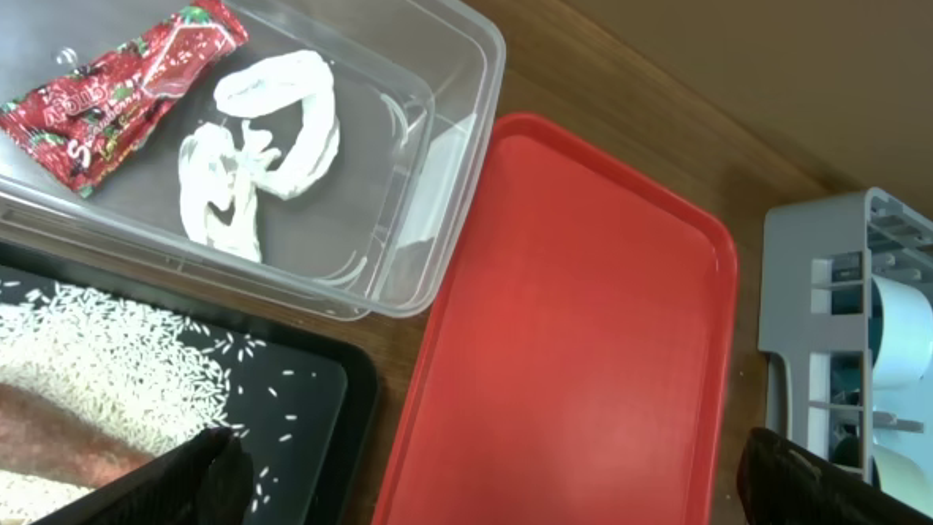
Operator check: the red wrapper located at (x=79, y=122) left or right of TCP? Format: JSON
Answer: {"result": "left"}
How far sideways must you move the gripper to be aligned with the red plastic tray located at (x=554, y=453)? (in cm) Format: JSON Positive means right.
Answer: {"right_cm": 4.7}
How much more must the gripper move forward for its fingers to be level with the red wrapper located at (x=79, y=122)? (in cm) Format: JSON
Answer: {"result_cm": 21.0}
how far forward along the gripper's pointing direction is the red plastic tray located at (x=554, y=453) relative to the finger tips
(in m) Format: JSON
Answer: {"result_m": 0.226}
